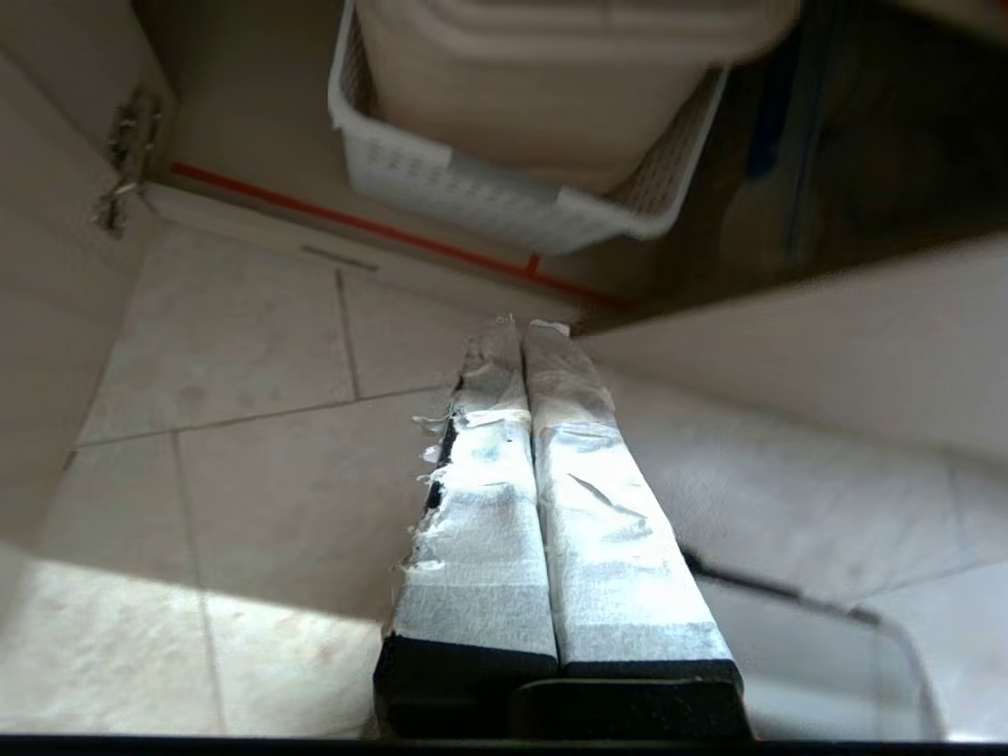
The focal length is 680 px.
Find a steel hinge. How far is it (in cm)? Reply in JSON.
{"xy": [138, 119], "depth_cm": 50.2}
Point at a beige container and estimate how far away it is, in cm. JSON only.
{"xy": [539, 82], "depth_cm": 39.8}
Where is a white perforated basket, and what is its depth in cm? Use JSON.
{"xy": [407, 169], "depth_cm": 49.3}
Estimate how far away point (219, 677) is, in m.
0.679
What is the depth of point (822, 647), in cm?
52.9
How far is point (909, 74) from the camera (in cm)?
50.1
